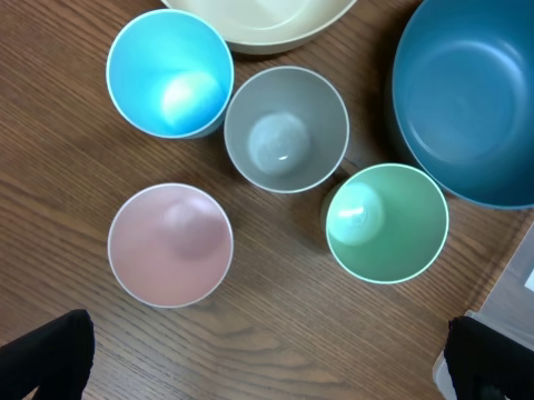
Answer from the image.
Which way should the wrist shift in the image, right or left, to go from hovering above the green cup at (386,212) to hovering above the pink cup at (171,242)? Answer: Left
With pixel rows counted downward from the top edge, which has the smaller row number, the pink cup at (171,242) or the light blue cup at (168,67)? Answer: The light blue cup
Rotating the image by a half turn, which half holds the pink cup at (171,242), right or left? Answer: Right
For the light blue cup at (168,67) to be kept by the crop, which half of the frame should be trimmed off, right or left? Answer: Right
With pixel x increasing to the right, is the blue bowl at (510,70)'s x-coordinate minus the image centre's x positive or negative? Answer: Positive
